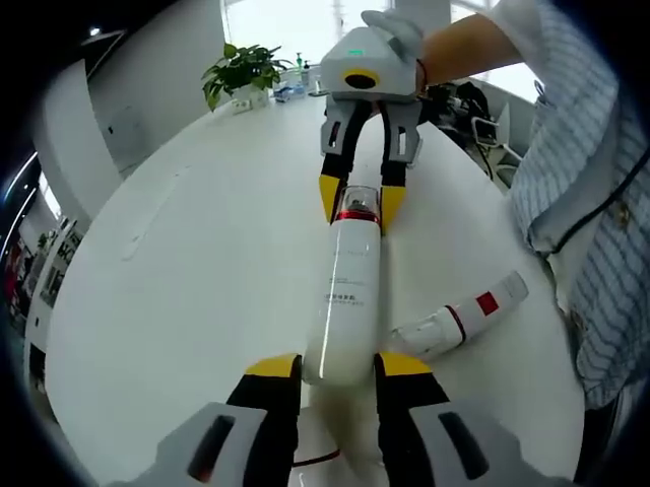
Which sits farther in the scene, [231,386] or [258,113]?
[258,113]

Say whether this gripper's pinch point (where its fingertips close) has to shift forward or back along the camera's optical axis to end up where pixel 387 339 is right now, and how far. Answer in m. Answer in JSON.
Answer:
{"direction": "forward", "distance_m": 0.021}

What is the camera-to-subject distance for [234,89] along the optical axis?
0.685 m

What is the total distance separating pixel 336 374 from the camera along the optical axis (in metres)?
0.102

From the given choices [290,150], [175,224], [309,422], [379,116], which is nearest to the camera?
[309,422]

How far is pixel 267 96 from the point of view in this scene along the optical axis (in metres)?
0.756

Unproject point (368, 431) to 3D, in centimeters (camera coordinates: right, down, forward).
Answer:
(2.2, 11.6, 10.5)

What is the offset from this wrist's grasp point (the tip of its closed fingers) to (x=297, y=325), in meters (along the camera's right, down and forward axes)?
(-0.027, 0.003, 0.035)

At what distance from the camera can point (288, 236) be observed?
21.7cm

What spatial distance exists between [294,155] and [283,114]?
14.84 inches

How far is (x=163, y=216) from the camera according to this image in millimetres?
283

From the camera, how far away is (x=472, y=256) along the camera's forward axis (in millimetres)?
182

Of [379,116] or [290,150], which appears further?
[379,116]

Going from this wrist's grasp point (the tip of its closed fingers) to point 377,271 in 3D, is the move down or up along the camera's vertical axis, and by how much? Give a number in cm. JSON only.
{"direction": "up", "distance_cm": 4.0}

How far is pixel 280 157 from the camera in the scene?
0.339 meters

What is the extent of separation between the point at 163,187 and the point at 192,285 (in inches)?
14.43

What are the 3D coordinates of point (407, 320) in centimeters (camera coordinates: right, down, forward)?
(5.6, 4.9, 15.3)

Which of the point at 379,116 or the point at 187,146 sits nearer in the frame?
the point at 379,116

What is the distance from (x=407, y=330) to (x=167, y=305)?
0.767 ft

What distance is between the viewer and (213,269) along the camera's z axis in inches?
7.88

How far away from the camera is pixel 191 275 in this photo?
0.198 m

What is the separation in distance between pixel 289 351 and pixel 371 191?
6.04 inches

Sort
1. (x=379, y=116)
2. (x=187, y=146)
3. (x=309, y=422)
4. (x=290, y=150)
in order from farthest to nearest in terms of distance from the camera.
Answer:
(x=187, y=146), (x=379, y=116), (x=290, y=150), (x=309, y=422)

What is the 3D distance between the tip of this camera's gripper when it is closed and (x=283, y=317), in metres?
0.055

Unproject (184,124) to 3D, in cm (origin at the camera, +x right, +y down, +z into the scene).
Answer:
(-175.5, -154.4, 167.4)

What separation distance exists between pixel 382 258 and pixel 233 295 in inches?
5.55

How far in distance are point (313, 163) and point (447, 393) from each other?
13.09 inches
